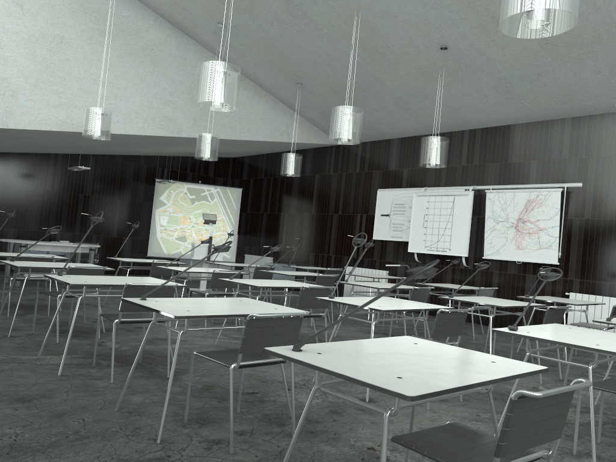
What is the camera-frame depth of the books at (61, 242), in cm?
923.5
